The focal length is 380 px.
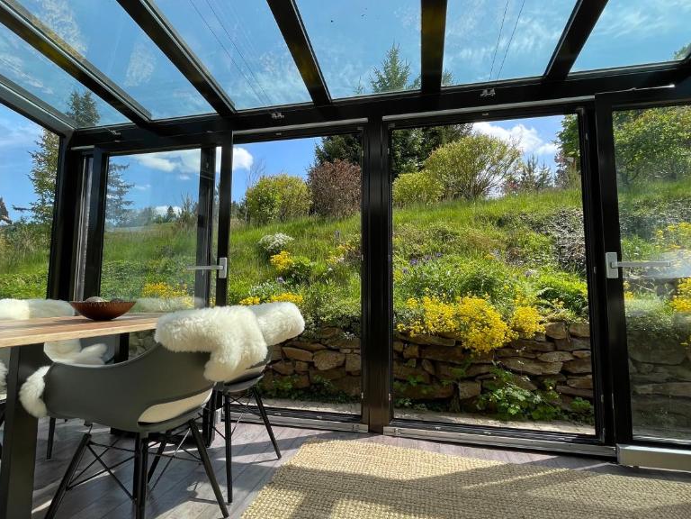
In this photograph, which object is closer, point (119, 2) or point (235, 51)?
point (119, 2)

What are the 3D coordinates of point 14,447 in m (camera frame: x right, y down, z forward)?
(-1.03, 0.59, 1.13)

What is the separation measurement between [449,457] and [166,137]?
2854mm

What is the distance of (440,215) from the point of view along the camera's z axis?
363cm

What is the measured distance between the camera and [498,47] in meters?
2.15

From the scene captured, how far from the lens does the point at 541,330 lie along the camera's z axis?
9.62 ft

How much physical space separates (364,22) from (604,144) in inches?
61.9

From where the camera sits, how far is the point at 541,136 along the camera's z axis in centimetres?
324

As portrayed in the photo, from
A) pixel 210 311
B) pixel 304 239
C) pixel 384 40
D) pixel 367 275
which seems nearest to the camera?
pixel 210 311

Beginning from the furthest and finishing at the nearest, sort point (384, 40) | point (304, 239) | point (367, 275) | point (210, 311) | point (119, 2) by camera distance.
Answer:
point (304, 239) > point (367, 275) > point (384, 40) > point (119, 2) > point (210, 311)

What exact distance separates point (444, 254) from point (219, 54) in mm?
2416

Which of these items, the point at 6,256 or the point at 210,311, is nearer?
the point at 210,311

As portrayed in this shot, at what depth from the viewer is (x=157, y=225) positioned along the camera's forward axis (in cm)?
280

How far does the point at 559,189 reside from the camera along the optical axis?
334 centimetres

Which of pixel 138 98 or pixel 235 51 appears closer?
pixel 235 51

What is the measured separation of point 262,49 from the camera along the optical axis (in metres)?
2.18

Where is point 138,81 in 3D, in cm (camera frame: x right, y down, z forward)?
(-136, -116, 240)

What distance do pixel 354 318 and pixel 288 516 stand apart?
1908mm

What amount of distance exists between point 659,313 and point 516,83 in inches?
62.6

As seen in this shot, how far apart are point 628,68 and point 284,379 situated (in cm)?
332

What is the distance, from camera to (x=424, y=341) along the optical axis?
309cm

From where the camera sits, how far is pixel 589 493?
1802 mm

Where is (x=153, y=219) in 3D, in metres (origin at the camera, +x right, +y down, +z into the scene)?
(-1.47, -0.31, 2.82)
